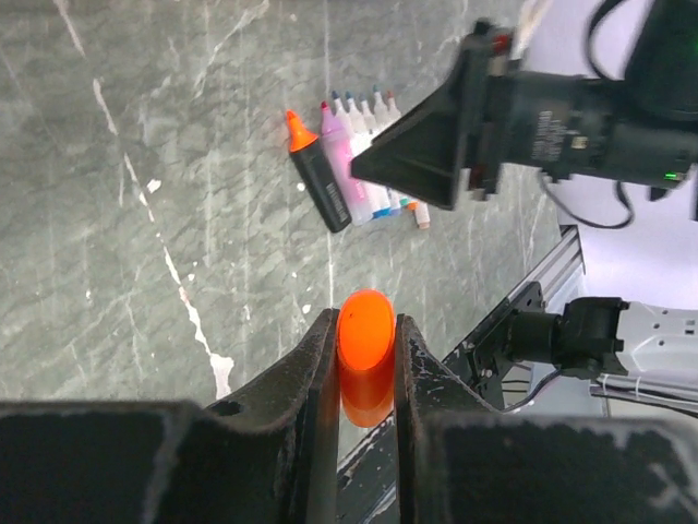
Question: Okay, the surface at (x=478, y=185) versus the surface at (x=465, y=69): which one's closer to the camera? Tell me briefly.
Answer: It's the surface at (x=465, y=69).

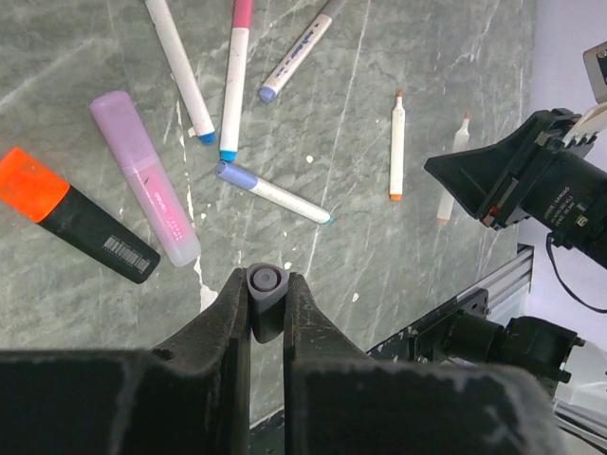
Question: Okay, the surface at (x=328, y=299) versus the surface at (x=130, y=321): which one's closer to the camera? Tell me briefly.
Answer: It's the surface at (x=130, y=321).

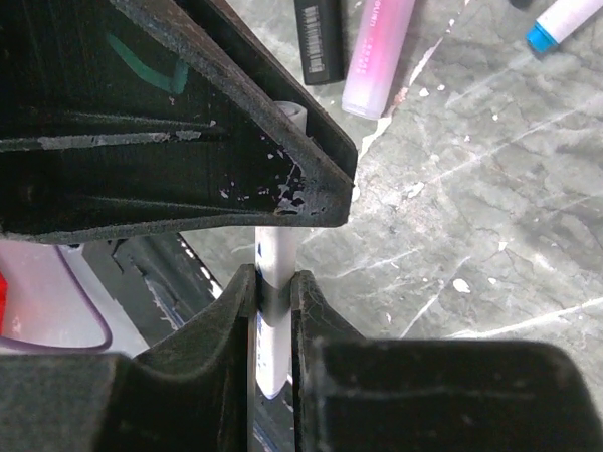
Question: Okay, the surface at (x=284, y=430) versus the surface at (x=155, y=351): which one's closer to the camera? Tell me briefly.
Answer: It's the surface at (x=155, y=351).

